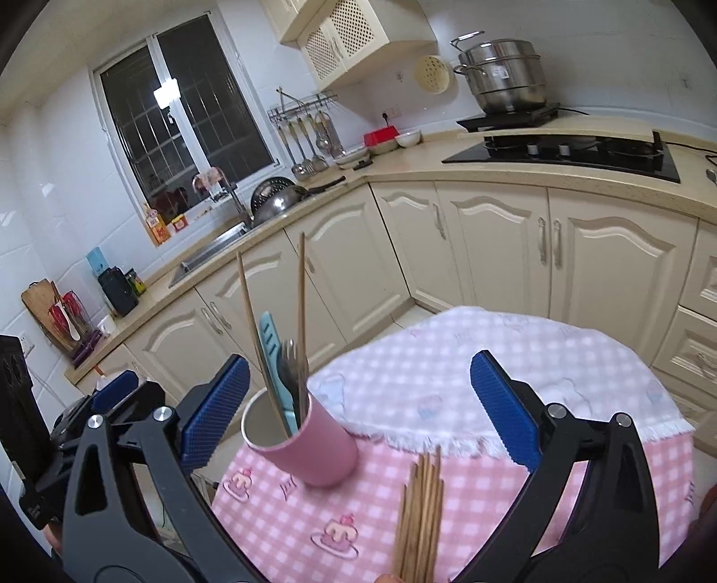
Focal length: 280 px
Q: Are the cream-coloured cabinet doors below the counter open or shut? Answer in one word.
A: Shut
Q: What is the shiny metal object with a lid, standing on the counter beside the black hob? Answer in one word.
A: Pot
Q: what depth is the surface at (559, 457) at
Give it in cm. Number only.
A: 4.5
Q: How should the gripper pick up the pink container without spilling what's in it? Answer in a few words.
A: Grip its sides gently, keep it upright
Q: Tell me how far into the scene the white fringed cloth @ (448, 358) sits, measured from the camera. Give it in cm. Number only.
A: 33.2
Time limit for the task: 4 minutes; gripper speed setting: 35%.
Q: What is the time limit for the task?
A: 4 minutes
